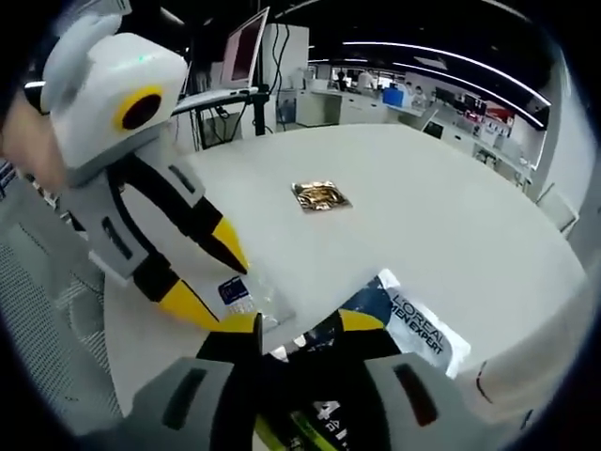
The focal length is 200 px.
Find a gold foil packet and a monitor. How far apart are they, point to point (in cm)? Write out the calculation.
Gold foil packet: at (315, 196), depth ~ 26.4 cm
Monitor: at (237, 60), depth ~ 42.5 cm
Gap in the image plane ~ 50.9 cm
Depth gap = 42.5 - 26.4 = 16.1 cm
Distance = sqrt(gap in the image plane**2 + depth gap**2) = sqrt(50.9**2 + 16.1**2) = 53.4 cm
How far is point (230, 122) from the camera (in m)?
1.862
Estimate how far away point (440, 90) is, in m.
2.979
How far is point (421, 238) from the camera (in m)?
0.205
